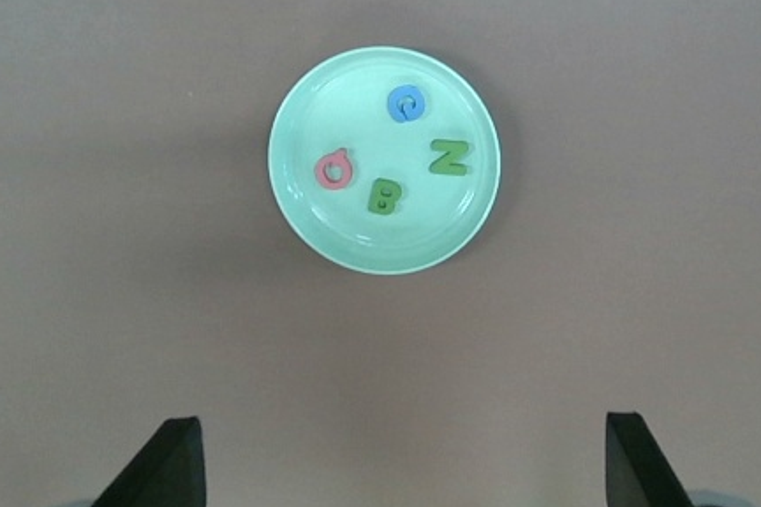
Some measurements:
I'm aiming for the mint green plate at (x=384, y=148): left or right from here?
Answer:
left
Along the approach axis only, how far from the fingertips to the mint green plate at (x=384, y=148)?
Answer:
17.5 in
